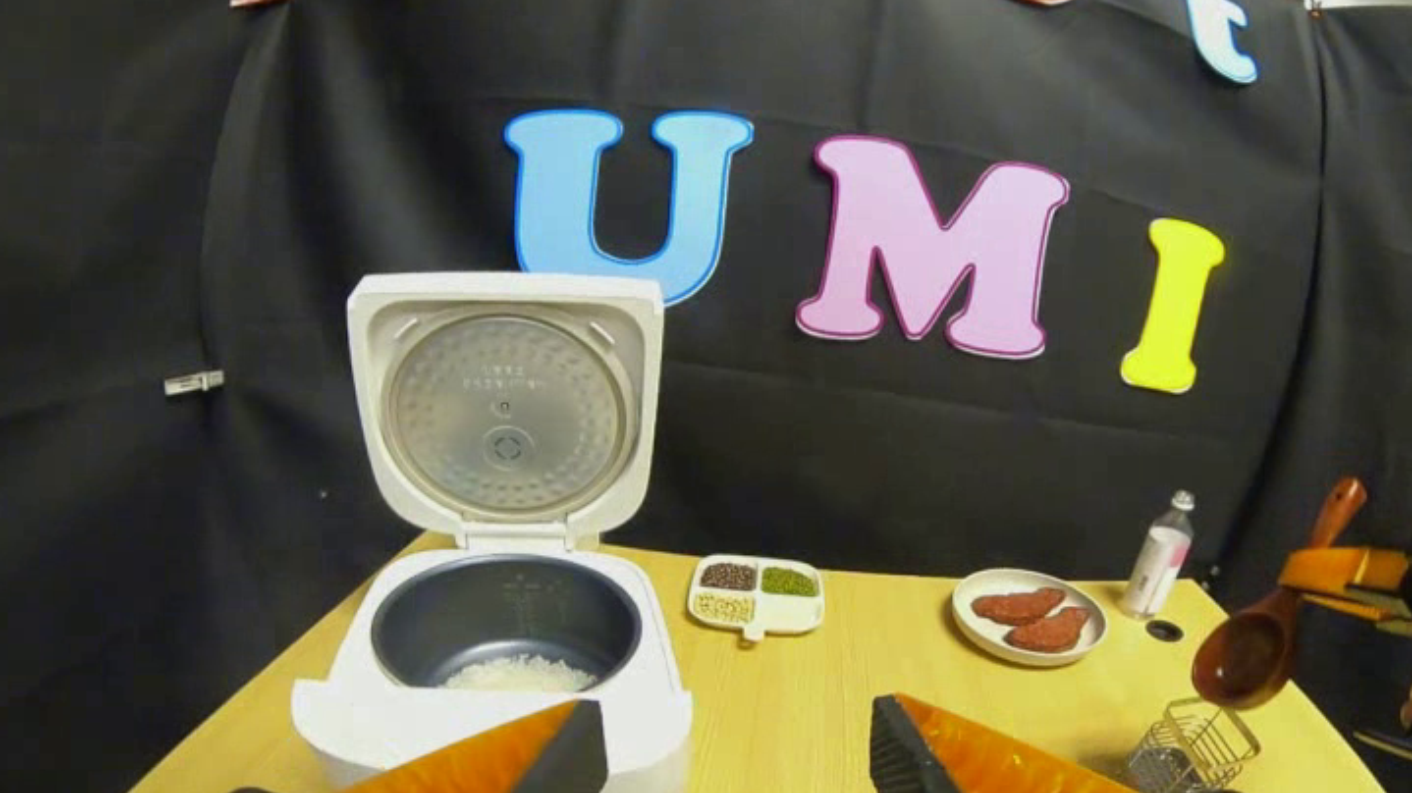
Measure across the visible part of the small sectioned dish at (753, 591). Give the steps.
True span ~ 16.2 cm
Edges: (688, 596), (825, 605)
Apparent span = sqrt((825 - 688)**2 + (605 - 596)**2) = 137 px
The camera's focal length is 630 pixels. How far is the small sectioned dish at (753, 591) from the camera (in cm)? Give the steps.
Depth = focal length * true span / apparent span = 630 * 16.2 / 137 = 74.5 cm
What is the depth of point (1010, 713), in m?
0.51
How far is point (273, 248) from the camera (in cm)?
72.3
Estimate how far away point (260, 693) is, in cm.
41.2
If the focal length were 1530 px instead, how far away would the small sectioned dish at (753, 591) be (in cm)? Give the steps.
Depth = focal length * true span / apparent span = 1530 * 16.2 / 137 = 180.9 cm
